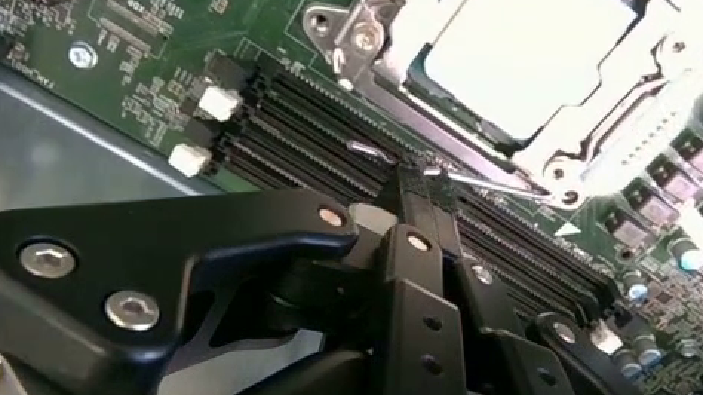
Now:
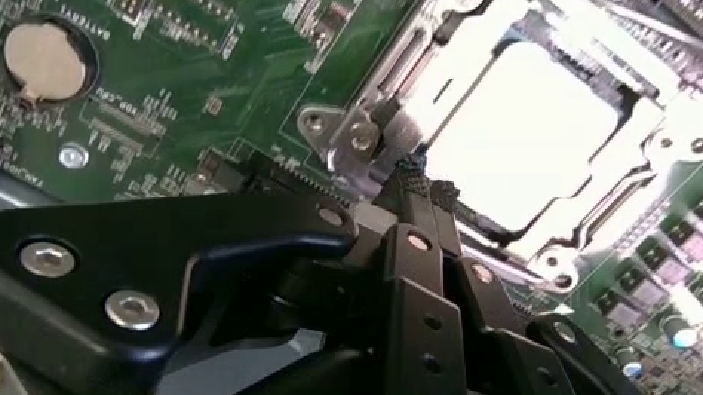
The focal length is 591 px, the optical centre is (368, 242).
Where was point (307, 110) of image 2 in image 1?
[313, 9]
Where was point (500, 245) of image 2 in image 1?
[506, 156]
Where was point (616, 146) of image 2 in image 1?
[626, 49]
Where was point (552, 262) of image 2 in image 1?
[558, 174]
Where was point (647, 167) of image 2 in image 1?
[659, 74]
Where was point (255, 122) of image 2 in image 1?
[261, 22]
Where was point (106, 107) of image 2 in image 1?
[114, 5]
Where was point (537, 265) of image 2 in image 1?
[543, 177]
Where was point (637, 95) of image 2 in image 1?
out of view
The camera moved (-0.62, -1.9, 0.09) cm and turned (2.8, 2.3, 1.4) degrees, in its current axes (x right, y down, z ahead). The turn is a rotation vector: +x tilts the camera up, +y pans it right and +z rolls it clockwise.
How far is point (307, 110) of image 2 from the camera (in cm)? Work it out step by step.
Match in image 1: (313, 9)
Lens distortion: small
With the camera's turn undone = (313, 9) rotated by (-2.8, -2.3, -1.4) degrees = (285, 42)
Disparity in y = 42 - 110 = -68 px
Pixels from centre = 42 - 242 = -200 px
Depth = (focal length · move down - pixels from centre · move ahead) / disparity = (591 · (-1.9) - (-200) · 0.09) / (-68) = (-1122.9 - (-18)) / (-68) = -1104.9 / (-68) = 16.2 cm
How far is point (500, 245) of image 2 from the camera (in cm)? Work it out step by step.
Match in image 1: (506, 156)
Lens distortion: small
With the camera's turn undone = (506, 156) rotated by (-2.8, -2.3, -1.4) degrees = (479, 183)
Disparity in y = 183 - 245 = -62 px
Pixels from centre = 183 - 242 = -59 px
Depth = (focal length · move down - pixels from centre · move ahead) / disparity = (591 · (-1.9) - (-59) · 0.09) / (-62) = (-1122.9 - (-5.31)) / (-62) = -1117.59 / (-62) = 18.0 cm
